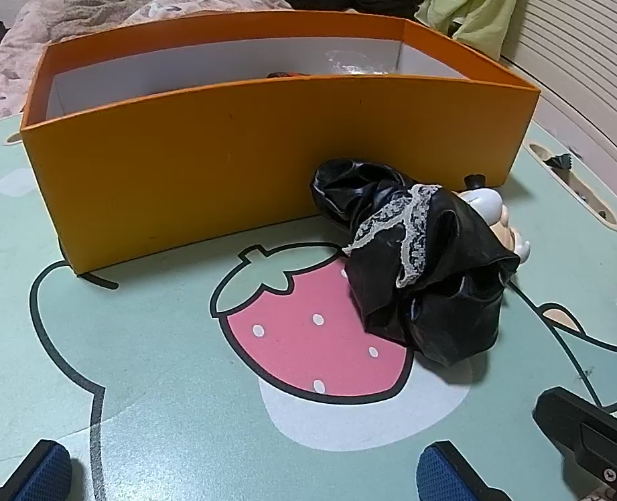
From this vantage point, how far off is the point at column 106, row 102 in cm? Digits only.
20.4

From this vantage point, how far off is the point at column 544, row 124 in cm? Digits only.
87.4

From this vantage point, how far off is the point at column 141, row 323 in cm? Digits only.
13.4

From this vantage point, how far off is the point at column 39, row 116 in cm? Digits only.
12.4

